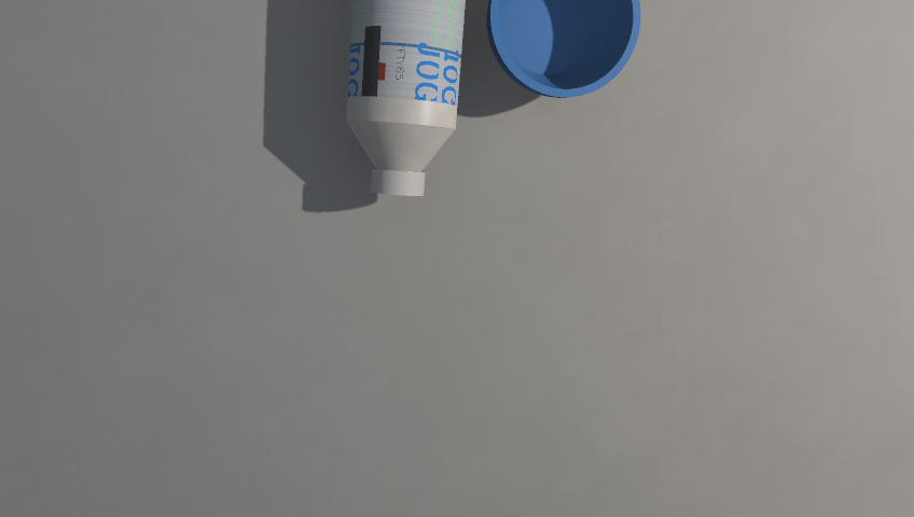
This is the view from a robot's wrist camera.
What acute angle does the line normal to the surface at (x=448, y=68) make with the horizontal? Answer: 45 degrees
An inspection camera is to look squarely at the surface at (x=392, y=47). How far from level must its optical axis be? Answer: 72 degrees
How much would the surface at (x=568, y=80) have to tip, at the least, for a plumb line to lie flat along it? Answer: 24 degrees
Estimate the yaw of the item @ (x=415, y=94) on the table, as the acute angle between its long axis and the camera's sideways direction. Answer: 86 degrees
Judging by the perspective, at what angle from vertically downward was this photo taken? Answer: 14 degrees
